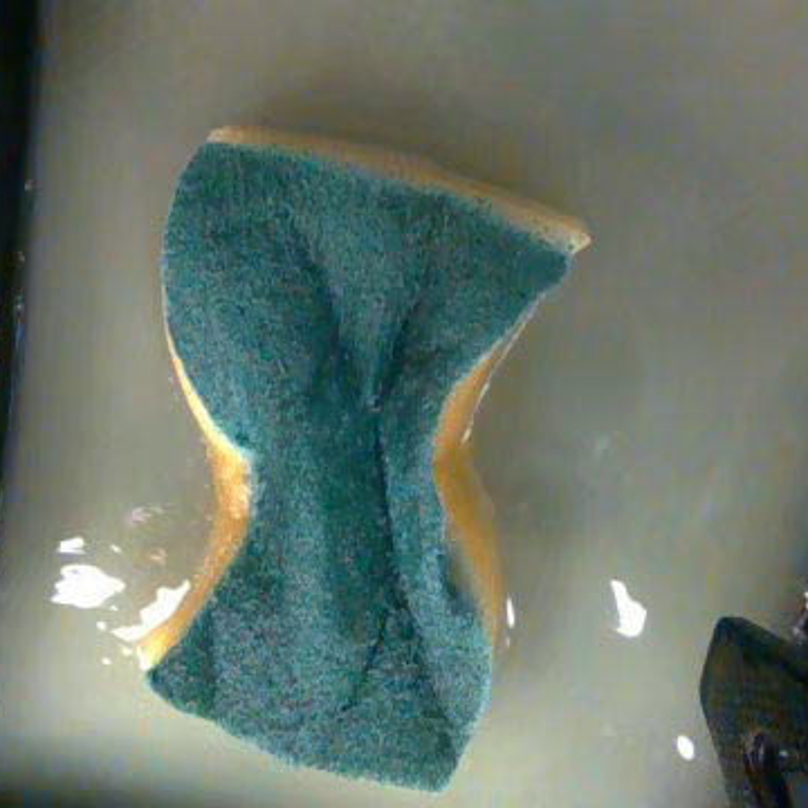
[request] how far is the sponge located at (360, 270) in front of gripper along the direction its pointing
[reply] 4.5 centimetres
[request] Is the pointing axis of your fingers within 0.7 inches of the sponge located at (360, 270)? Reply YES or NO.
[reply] NO
